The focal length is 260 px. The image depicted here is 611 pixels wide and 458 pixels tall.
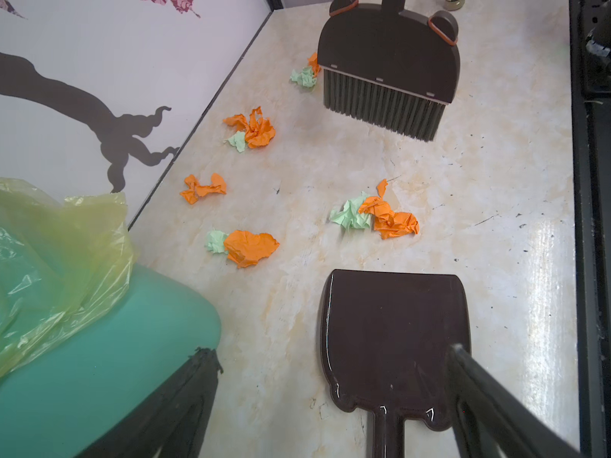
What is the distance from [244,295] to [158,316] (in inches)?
5.42

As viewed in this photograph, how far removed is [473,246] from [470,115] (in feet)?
0.692

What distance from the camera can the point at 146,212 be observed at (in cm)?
55.3

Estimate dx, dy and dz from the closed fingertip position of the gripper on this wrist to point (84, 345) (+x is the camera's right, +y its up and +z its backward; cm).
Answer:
(-17.4, -3.5, -11.8)

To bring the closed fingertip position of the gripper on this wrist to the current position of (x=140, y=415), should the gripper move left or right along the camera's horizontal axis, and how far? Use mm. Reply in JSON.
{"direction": "left", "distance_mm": 47}

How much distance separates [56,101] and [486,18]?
794 mm

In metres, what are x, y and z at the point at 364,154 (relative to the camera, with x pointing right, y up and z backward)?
(0.102, 0.119, -0.423)

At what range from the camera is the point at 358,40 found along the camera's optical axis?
242 mm

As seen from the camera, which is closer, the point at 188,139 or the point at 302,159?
the point at 302,159

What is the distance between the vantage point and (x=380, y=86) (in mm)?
269

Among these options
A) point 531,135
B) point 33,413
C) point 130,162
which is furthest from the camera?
point 130,162

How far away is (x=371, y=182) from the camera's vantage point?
396mm

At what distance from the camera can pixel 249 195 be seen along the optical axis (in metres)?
0.474

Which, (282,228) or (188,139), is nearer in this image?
(282,228)

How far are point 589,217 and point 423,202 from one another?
0.184 m

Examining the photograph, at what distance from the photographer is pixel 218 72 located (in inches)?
27.57

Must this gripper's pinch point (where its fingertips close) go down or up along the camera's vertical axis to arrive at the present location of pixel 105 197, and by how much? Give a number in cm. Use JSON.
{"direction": "up", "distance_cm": 7.7}

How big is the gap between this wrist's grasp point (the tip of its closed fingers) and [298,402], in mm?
258

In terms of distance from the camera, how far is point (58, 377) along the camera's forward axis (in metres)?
0.203

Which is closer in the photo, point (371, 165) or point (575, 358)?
point (575, 358)

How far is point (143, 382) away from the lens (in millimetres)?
261

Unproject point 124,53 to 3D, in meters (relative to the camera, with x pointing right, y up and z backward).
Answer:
(-0.358, 0.327, -0.528)

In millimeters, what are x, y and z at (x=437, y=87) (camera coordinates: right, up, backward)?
(130, 130, -236)

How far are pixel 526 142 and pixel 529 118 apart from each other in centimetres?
4.3

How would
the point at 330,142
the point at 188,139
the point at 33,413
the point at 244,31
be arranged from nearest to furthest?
the point at 33,413
the point at 330,142
the point at 188,139
the point at 244,31

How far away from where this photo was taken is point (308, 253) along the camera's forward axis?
15.13 inches

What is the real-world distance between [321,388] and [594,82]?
1.780 ft
